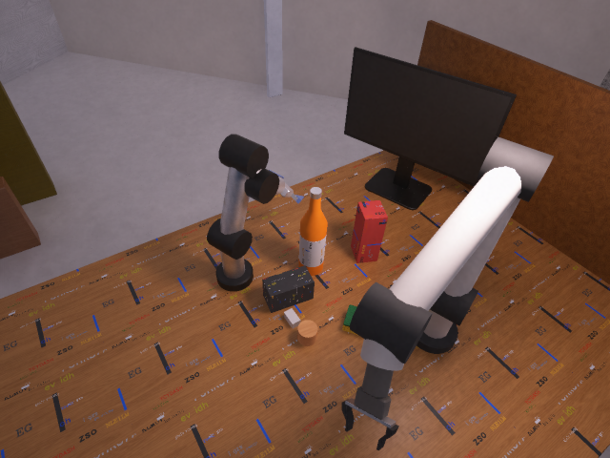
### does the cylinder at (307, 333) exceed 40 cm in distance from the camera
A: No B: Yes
B: Yes

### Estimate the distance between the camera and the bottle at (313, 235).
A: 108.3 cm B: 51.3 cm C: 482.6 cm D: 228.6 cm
A: 108.3 cm

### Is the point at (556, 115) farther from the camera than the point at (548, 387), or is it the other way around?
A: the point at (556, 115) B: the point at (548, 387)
A: the point at (556, 115)

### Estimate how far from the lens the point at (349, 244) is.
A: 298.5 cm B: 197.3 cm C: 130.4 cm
C: 130.4 cm

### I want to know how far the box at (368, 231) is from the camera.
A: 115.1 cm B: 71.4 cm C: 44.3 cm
A: 115.1 cm

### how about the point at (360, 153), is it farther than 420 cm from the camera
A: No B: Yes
A: No

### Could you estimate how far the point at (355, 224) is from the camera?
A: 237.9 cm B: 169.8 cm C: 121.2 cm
C: 121.2 cm

